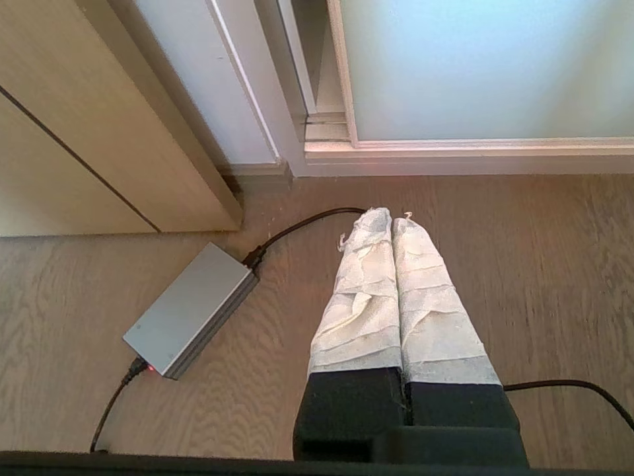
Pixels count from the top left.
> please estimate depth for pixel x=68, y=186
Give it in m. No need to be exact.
It's roughly 0.68 meters from the lens.
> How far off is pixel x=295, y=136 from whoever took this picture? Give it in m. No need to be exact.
I'd estimate 0.75 meters.
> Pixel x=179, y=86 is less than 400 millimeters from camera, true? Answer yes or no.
no
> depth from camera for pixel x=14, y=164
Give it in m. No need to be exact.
About 0.63 meters.
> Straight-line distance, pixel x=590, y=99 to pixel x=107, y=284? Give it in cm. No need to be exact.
Looks like 88 centimeters.
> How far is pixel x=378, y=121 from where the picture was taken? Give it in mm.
Looks like 735 millimeters.
